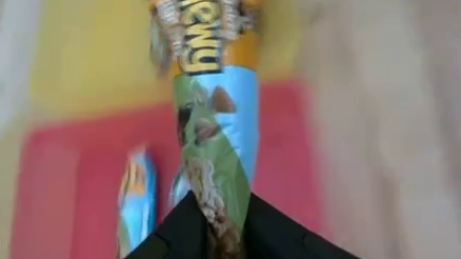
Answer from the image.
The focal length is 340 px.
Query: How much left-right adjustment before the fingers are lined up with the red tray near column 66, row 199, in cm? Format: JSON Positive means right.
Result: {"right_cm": -13.3}
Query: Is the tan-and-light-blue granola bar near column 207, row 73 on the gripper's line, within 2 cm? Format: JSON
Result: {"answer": false}
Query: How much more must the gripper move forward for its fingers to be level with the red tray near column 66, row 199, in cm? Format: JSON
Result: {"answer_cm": 21.6}
